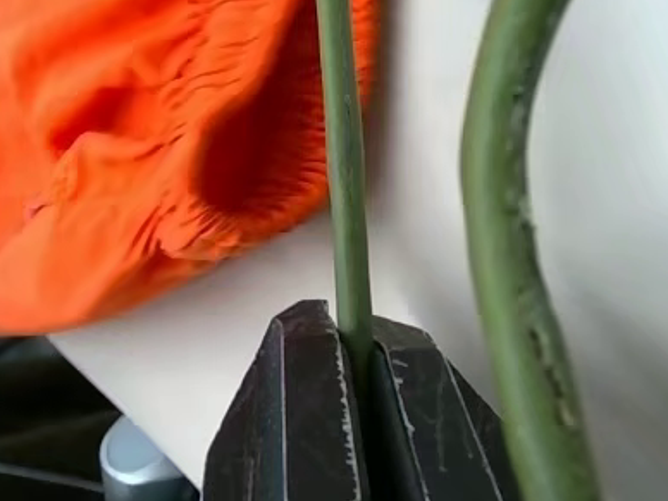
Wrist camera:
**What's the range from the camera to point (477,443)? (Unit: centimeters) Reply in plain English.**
The distance from the camera to point (477,443) is 6.3 centimeters.

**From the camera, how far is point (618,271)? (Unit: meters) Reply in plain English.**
Seen from the camera, point (618,271) lies at a depth of 0.100 meters.

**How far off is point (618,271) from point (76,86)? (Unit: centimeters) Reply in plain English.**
Point (76,86) and point (618,271) sit about 12.2 centimeters from each other.

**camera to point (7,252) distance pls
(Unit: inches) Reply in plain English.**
Seen from the camera, point (7,252) lies at a depth of 7.8 inches.

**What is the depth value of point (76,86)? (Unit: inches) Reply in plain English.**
Point (76,86) has a depth from the camera of 6.1 inches.

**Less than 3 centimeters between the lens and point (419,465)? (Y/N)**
N

